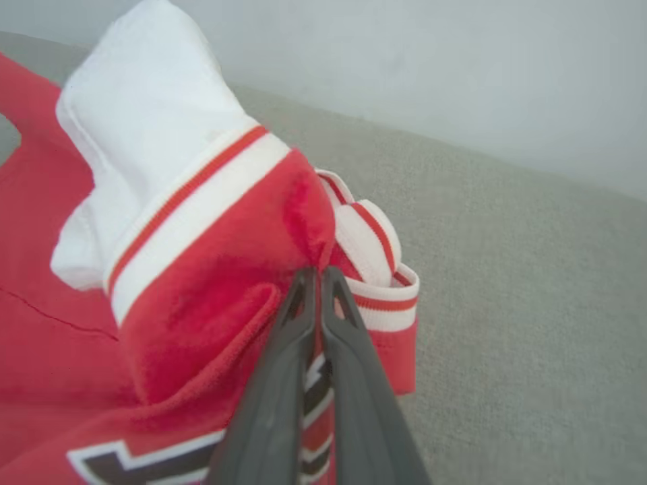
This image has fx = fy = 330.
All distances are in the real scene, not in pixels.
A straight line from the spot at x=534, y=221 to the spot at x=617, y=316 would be nine centimetres long.
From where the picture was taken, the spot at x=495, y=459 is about fifteen centimetres away.
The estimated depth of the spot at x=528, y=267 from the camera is twenty-two centimetres.
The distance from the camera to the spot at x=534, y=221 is twenty-six centimetres.
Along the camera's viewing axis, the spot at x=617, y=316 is twenty-one centimetres out.
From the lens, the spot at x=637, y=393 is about eighteen centimetres away.
